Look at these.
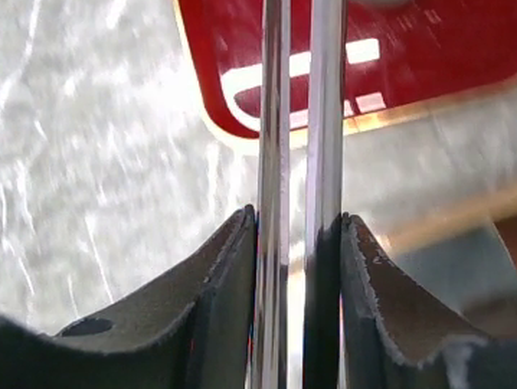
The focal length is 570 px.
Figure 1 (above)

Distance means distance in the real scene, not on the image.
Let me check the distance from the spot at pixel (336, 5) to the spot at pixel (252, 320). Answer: 8.6cm
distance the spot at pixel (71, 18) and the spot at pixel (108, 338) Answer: 27.6cm
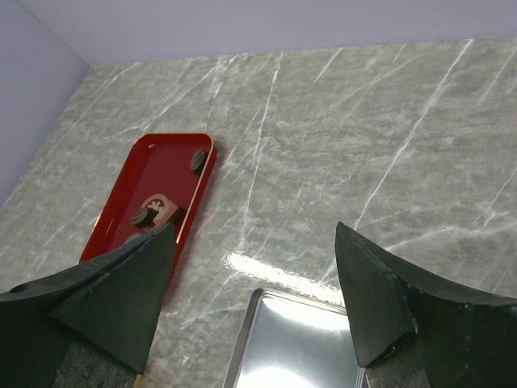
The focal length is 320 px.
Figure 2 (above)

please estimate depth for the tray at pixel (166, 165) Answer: 48.0cm
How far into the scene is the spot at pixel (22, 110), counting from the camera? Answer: 67.7cm
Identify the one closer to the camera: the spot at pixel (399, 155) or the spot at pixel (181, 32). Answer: the spot at pixel (399, 155)
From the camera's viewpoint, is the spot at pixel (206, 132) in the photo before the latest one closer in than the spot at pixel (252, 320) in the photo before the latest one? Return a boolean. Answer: false
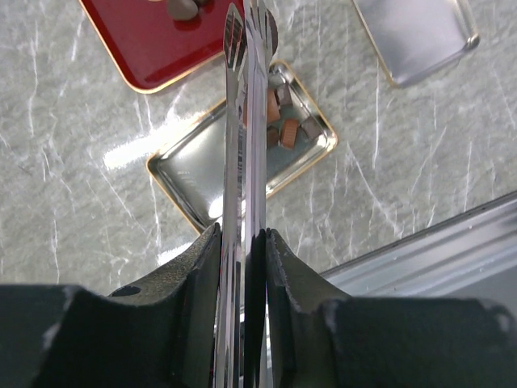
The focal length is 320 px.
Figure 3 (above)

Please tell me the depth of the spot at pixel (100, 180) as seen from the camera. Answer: 39.2cm
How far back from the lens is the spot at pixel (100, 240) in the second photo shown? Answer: 46.3cm
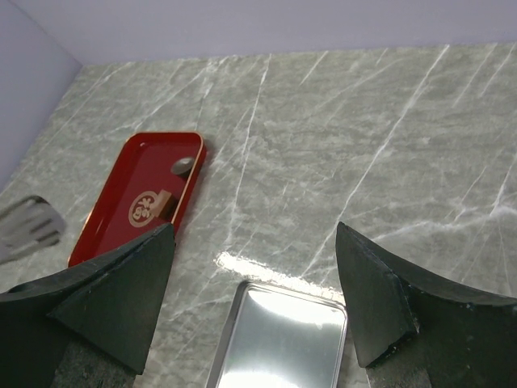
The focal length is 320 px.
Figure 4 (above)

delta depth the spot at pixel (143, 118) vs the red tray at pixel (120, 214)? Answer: 8.3cm
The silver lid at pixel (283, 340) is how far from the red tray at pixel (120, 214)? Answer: 30.9cm
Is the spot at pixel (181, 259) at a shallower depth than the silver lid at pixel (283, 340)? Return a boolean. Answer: false
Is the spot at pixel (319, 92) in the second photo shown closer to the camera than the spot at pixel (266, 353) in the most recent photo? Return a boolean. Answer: false
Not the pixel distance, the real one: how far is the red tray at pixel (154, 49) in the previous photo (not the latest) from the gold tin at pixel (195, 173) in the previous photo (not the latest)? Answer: 15.4cm
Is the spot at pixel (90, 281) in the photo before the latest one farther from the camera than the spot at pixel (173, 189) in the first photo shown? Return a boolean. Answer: true
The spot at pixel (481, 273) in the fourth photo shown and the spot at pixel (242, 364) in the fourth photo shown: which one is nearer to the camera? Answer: the spot at pixel (481, 273) in the fourth photo shown
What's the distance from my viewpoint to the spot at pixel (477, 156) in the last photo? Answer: 30.2cm
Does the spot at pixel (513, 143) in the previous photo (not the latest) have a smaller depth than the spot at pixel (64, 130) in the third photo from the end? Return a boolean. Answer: true
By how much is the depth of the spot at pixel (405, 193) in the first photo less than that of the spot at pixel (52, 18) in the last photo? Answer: 37.9cm
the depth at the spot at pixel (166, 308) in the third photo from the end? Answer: 37.2cm
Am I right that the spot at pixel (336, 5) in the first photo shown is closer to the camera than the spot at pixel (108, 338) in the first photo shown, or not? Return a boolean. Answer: false
